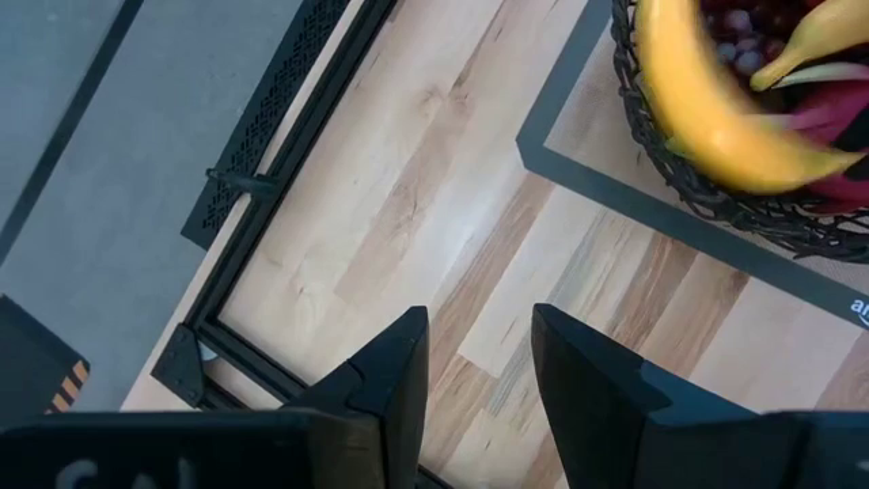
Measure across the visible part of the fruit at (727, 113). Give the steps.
True span ≈ 15.1 cm
Opposite edges: (638, 30), (804, 184)
Span in the image = √((804 - 638)² + (184 - 30)²) = 226 px
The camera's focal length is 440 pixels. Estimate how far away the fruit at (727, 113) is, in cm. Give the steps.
Depth = focal length × true span / span in the image = 440 × 15.1 / 226 = 29.4 cm
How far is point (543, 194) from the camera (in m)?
0.40
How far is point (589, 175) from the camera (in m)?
0.39
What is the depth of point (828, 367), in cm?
34.6
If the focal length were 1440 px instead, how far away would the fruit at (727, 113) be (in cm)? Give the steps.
Depth = focal length × true span / span in the image = 1440 × 15.1 / 226 = 96.2 cm
